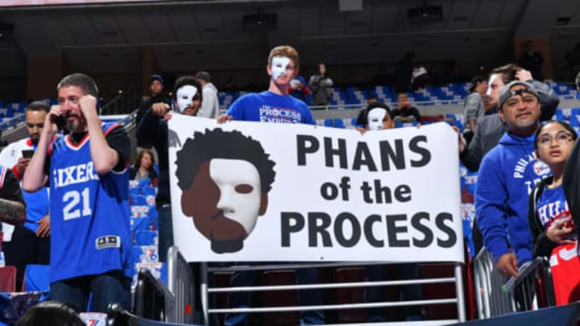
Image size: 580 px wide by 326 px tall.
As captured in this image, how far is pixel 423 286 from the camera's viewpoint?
4.16 metres

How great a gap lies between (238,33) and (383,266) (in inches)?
655

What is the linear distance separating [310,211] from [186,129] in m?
0.78

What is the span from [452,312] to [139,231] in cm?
494

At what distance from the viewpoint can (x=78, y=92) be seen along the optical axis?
3.56 meters

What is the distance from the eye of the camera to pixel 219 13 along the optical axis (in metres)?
19.0

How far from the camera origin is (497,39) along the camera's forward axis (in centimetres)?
2081

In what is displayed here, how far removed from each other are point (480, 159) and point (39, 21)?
16703 mm

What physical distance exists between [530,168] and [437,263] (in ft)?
2.57

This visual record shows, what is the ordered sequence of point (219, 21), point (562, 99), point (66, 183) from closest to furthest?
point (66, 183), point (562, 99), point (219, 21)

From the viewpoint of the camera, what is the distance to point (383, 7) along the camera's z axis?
61.8 ft

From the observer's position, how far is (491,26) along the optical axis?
66.3 feet

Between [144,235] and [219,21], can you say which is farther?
[219,21]

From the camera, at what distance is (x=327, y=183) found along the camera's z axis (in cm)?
395

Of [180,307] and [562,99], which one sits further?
[562,99]

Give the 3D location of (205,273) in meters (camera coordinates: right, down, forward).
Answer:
(-0.44, 0.57, 3.83)

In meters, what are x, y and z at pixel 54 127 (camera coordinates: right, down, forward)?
(-1.12, -0.17, 3.56)

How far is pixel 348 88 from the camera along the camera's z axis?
752 inches

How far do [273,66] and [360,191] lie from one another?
3.55 ft

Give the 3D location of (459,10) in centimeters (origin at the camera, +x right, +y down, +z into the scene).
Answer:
(437, -394, 1923)

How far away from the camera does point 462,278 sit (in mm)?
3910

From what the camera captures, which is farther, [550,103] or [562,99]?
[562,99]

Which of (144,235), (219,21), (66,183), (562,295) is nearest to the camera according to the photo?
(562,295)
